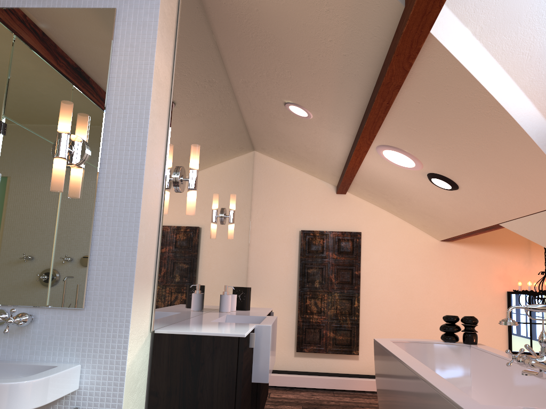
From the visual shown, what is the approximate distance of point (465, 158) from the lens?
2.84 metres

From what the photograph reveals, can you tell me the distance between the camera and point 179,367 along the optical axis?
1.88 m

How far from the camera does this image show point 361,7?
196 centimetres

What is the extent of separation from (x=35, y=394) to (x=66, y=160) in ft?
2.57

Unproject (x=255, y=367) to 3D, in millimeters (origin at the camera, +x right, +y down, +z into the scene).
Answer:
(-83, 693, 2266)

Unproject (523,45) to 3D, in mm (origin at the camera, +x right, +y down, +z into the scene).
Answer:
(1116, -796, 2107)

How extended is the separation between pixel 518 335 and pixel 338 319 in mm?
1852

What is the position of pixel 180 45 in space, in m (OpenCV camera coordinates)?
(-0.42, -0.80, 2.13)

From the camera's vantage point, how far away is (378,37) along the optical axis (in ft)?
6.87

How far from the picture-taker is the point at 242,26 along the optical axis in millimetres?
2600

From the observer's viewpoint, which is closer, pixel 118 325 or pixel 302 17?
pixel 118 325

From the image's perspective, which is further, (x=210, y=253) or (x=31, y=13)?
(x=210, y=253)

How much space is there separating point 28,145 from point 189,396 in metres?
1.14

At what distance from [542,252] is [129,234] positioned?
4689 millimetres

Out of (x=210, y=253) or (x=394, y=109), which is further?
(x=210, y=253)

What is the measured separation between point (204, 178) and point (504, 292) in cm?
372

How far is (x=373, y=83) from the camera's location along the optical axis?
99.4 inches

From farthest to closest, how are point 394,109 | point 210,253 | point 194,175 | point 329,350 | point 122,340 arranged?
point 329,350, point 210,253, point 394,109, point 194,175, point 122,340

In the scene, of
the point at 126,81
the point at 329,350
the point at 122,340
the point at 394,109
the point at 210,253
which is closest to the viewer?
the point at 122,340

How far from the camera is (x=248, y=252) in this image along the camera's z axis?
5082mm

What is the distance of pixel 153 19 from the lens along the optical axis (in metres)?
1.85

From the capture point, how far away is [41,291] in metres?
1.67

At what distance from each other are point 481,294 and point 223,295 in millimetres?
3160
